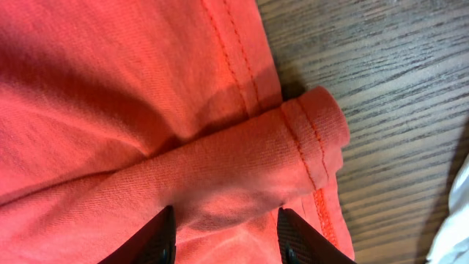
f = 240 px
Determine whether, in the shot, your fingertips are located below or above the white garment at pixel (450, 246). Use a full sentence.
In the shot, the fingertips are above the white garment at pixel (450, 246).
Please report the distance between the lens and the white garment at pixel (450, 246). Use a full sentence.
Looking through the camera, the white garment at pixel (450, 246) is about 134 mm away.
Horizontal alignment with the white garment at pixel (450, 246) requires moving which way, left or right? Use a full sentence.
To center on the white garment at pixel (450, 246), the arm must translate right.
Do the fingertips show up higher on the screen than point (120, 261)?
Yes.
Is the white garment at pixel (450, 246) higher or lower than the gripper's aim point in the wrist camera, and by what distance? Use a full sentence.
Relative to where the jaws point in the wrist view, the white garment at pixel (450, 246) is 44 mm down.
